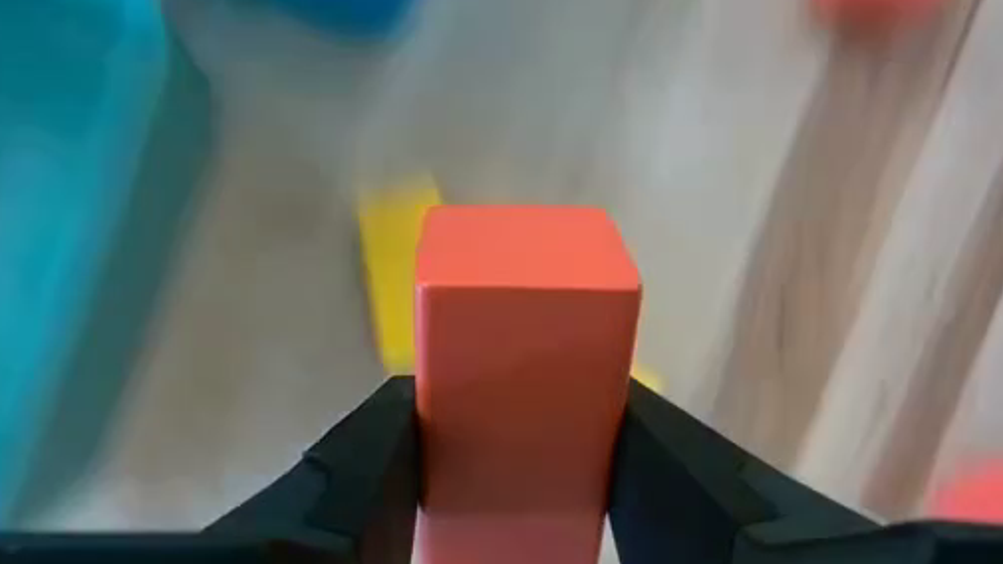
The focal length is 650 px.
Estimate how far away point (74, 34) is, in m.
0.236
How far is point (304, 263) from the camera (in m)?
0.233
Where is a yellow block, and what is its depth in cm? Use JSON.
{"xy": [392, 211], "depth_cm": 22.3}
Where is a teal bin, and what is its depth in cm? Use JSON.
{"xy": [12, 94], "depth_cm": 23.8}
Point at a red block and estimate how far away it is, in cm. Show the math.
Location: (529, 281)
Opposite edges: (418, 406), (622, 406)
Size in the image = 622 - 418 = 204 px
True size ≈ 2.7 cm
Distance = focal length · true size / size in the image = 650 · 2.7 / 204 = 8.6 cm
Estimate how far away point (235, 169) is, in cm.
23.7
